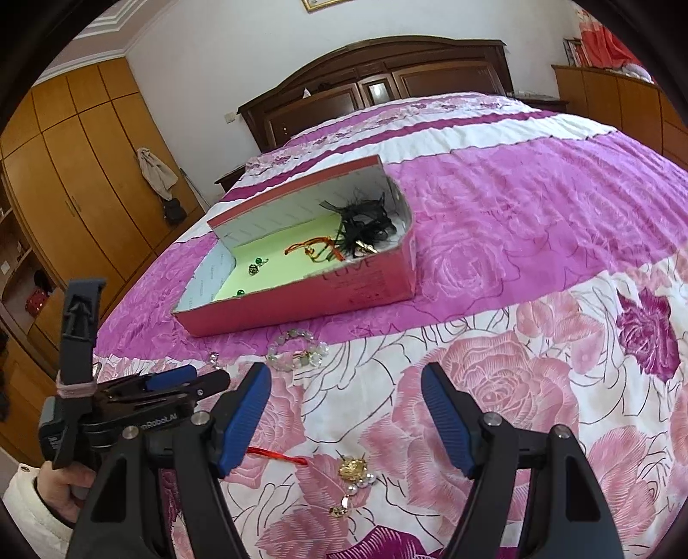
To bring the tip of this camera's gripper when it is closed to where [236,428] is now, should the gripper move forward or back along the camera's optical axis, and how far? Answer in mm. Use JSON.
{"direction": "back", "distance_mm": 55}

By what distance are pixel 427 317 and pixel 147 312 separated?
0.496m

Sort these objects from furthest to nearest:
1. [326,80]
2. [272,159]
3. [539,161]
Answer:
[326,80], [272,159], [539,161]

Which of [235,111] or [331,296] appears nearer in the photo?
[331,296]

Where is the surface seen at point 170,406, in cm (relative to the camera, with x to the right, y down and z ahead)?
(-10.9, 6.8, 13.0)

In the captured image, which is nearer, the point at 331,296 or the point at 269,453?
the point at 269,453

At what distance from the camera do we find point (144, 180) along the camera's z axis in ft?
5.126

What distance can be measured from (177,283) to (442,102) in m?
1.408

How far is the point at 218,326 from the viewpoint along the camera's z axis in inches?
10.45

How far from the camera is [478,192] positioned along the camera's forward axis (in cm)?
27.9

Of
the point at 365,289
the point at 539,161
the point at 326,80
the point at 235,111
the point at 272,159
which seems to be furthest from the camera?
the point at 235,111

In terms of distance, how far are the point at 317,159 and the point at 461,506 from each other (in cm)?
95.9

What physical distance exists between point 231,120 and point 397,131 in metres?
1.669

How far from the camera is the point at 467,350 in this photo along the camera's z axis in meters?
0.160

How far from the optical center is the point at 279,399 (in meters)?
0.191

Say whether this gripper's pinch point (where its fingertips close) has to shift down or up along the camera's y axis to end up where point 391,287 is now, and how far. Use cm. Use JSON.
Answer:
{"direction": "up", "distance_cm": 4.6}

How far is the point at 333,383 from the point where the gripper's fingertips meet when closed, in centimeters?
6.1

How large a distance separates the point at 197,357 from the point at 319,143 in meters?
1.208

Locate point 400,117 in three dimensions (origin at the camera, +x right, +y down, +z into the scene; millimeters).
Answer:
(251, -810, 953)

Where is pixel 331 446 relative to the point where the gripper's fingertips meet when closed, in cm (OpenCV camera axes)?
(-0.9, 5.7, 2.0)

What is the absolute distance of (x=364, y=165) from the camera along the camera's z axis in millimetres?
278

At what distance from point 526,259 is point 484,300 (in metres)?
0.063

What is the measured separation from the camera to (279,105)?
1.528 metres

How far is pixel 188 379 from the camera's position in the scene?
0.225 m

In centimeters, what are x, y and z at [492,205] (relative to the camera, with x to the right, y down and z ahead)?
(16.7, -10.5, 25.1)

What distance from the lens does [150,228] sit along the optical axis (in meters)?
1.664

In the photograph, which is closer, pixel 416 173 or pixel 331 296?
pixel 331 296
